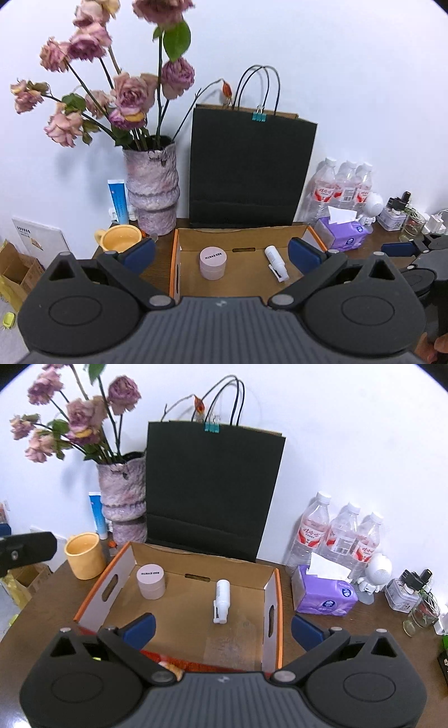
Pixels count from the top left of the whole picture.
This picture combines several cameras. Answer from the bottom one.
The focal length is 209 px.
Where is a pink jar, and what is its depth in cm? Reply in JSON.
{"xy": [151, 581], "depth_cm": 38.5}
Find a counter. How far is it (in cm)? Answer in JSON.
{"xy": [373, 613], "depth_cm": 45.0}
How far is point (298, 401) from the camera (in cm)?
30.7
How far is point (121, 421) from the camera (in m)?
0.29
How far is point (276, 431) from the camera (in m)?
0.36
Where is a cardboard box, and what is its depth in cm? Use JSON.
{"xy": [193, 560], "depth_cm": 44.5}
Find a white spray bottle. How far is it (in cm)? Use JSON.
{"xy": [221, 601], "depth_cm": 40.2}
